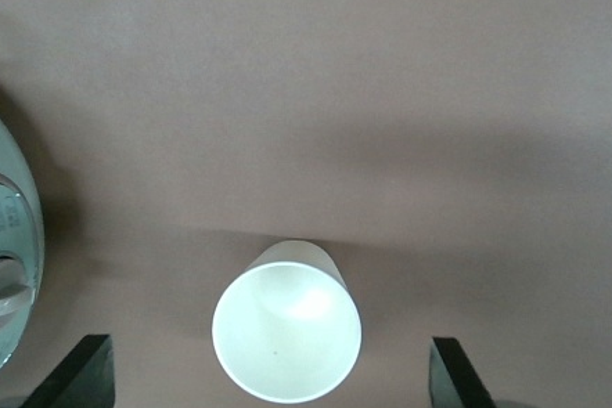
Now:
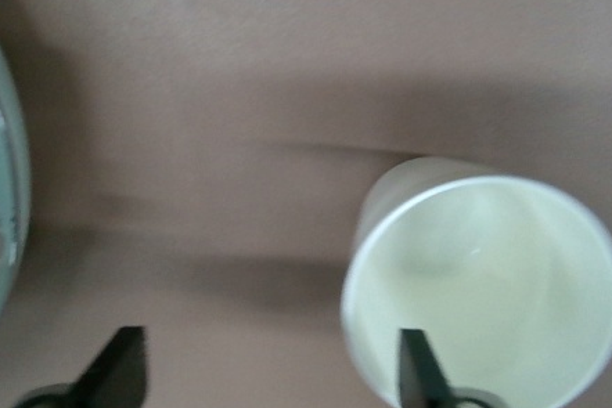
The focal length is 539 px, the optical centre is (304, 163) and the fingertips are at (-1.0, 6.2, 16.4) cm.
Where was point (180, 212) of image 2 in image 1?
[139, 270]
